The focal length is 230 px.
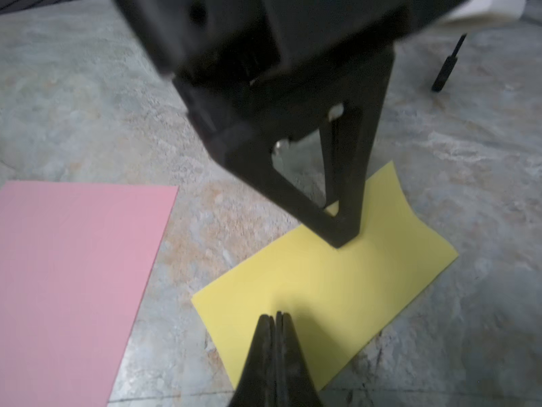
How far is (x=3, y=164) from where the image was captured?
0.167 metres

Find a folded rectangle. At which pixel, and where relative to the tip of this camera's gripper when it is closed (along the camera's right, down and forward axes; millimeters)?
(327, 292), offset (26, -11, 11)

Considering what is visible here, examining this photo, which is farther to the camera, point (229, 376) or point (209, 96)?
point (229, 376)

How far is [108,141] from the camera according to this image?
178 millimetres

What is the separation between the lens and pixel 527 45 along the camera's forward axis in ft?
0.714

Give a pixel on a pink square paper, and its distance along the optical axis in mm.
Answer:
[45,275], 123 mm

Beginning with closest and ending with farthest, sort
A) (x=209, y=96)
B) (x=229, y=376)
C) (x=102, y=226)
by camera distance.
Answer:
1. (x=209, y=96)
2. (x=229, y=376)
3. (x=102, y=226)

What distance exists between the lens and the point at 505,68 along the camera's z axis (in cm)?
20.0

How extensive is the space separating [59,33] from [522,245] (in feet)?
1.535

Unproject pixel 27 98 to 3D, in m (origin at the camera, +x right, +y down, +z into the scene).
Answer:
(-0.223, -0.089, 0.207)

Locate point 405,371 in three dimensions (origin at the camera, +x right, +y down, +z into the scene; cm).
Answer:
(5.4, 6.3, 9.2)

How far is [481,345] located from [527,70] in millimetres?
236

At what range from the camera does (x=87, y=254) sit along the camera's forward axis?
0.420ft

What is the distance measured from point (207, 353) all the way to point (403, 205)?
4.76 inches

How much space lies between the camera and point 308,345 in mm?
97

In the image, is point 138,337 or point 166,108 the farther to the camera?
point 166,108

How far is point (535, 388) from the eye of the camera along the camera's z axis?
0.291ft

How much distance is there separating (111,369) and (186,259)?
5.2cm

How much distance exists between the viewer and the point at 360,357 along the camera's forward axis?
0.096 meters
